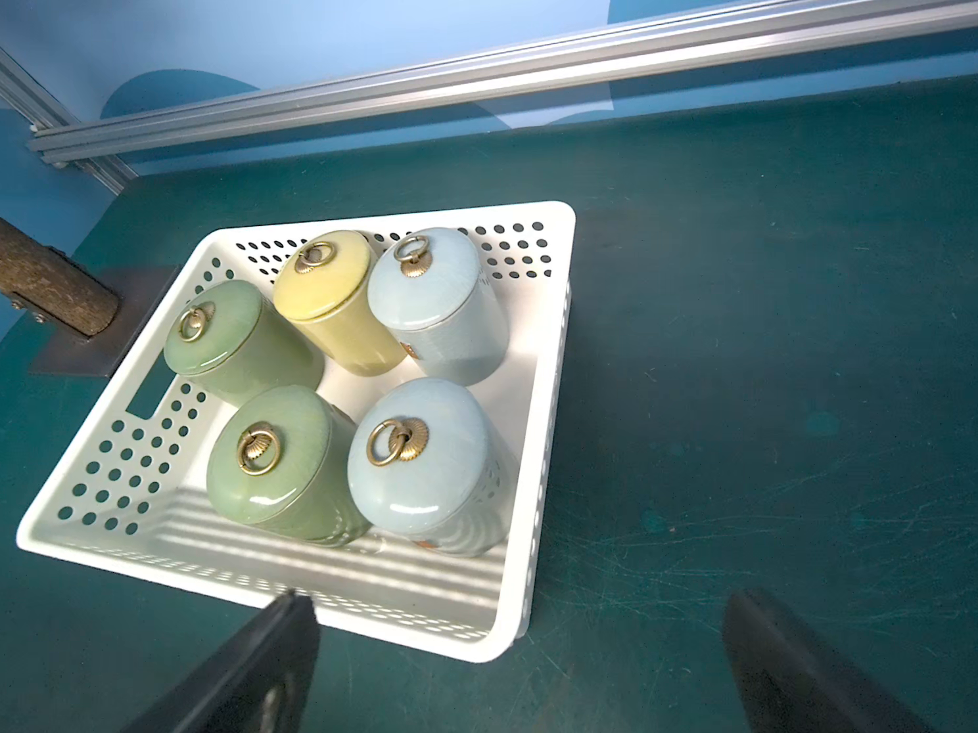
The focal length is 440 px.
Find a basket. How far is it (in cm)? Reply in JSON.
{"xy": [123, 515], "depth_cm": 33.2}
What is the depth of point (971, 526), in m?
0.235
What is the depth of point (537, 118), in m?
0.479
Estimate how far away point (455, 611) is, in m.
0.276
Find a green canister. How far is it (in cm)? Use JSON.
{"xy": [277, 480], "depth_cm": 25.3}
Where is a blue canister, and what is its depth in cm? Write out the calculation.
Position in the image: (430, 291)
Edge pixels: (393, 245), (498, 364)
Apparent size = sqrt((498 - 393)**2 + (364 - 245)**2) = 159 px
Actual size ~ 11.1 cm
Depth = focal length * actual size / apparent size = 440 * 11.1 / 159 = 30.7 cm
